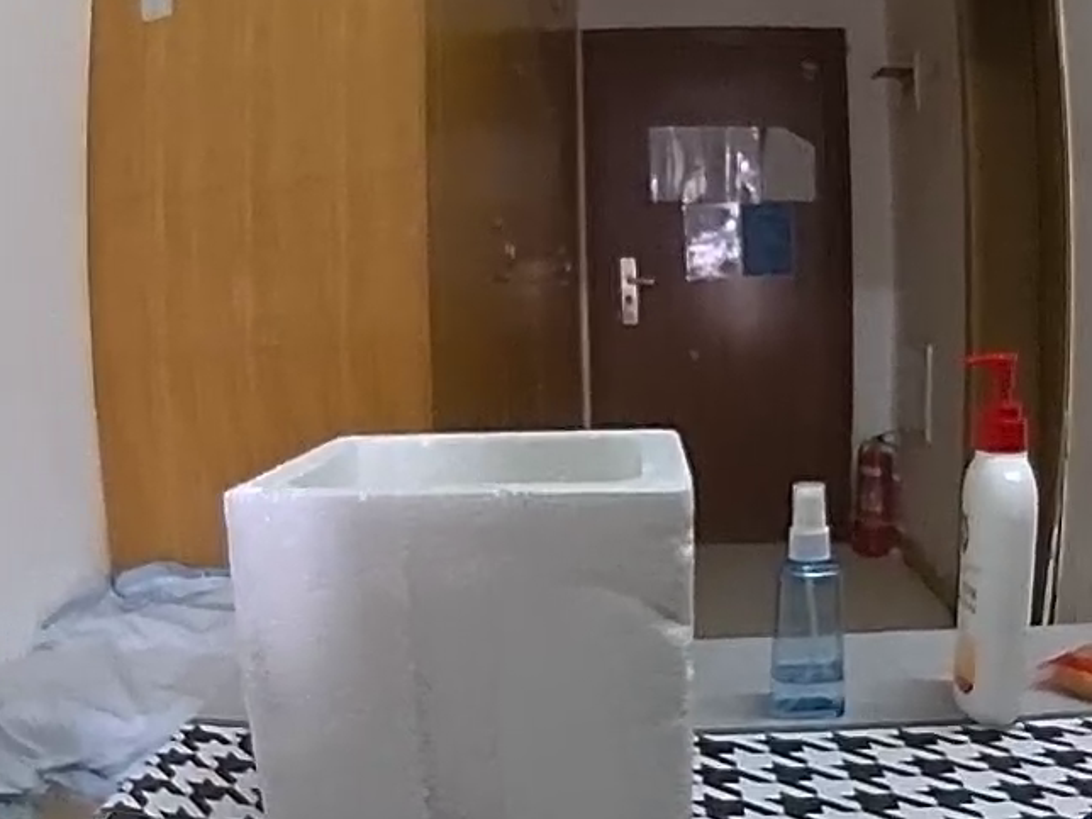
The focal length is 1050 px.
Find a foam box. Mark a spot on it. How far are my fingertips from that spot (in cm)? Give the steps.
Where the fingertips would meet: pixel (615, 785), depth ≈ 13.1 cm
Foam box: pixel (463, 658), depth ≈ 38.7 cm
Ahead = object depth − fingertip depth = 38.7 − 13.1 = 25.6 cm
Right of the fingertips ≈ -5.7 cm
Down from the fingertips ≈ 2.0 cm
Distance = √(ahead² + right² + down²) = √(25.6² + (-5.7)² + 2.0²) = 26.3 cm
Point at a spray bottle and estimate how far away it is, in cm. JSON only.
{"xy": [809, 633], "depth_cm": 56.3}
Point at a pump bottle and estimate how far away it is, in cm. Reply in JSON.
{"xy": [999, 584], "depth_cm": 52.2}
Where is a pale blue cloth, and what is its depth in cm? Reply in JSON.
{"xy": [92, 690], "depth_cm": 122.1}
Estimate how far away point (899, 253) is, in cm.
379.7
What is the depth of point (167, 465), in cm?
160.3
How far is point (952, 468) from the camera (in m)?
3.15
